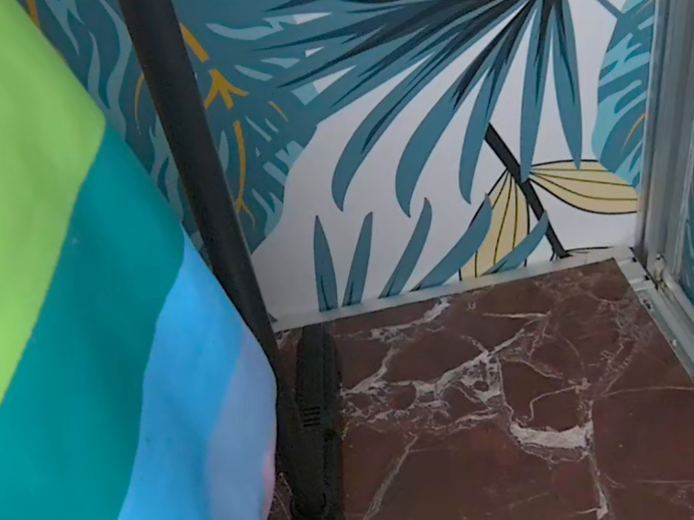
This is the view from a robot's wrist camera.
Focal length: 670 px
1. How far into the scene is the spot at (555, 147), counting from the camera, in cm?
68.1 cm
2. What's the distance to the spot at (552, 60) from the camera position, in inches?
25.0 in
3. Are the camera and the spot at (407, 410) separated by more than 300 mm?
Yep
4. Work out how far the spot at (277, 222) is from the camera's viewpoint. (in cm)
69.9 cm
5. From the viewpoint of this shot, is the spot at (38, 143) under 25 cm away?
Yep
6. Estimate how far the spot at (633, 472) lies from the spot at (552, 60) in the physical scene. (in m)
0.345 m
